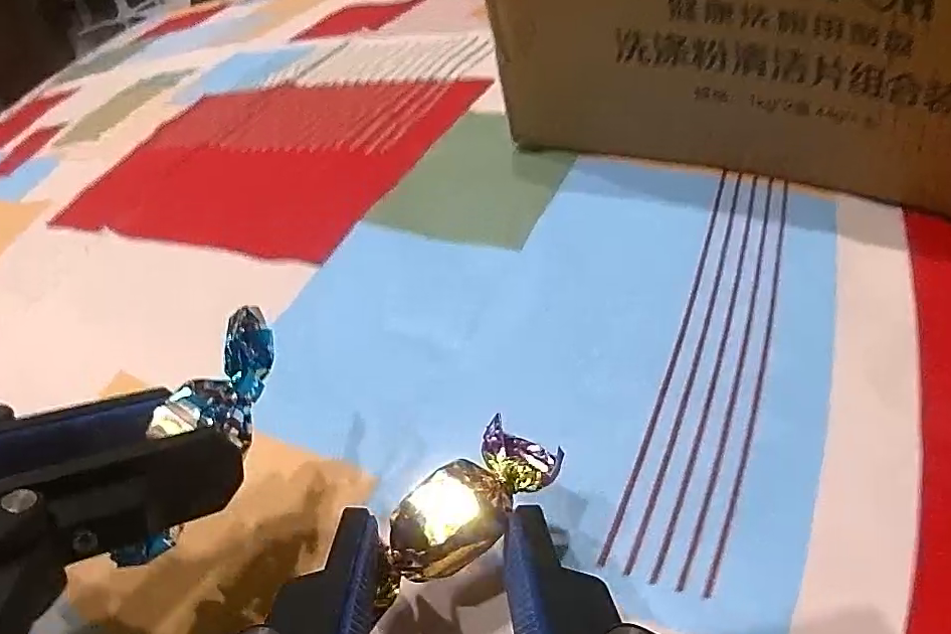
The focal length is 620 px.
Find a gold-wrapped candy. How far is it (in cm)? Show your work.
Position in the image: (450, 519)
Edge pixels: (424, 478), (486, 549)
Apparent size = √((486 - 424)² + (549 - 478)²) = 94 px
Actual size ≈ 1.9 cm
Distance = focal length × actual size / apparent size = 620 × 1.9 / 94 = 12.5 cm
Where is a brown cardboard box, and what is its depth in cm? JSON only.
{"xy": [841, 2], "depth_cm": 14.8}
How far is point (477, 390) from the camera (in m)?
0.180
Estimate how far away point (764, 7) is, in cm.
16.5
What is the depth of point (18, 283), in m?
0.302
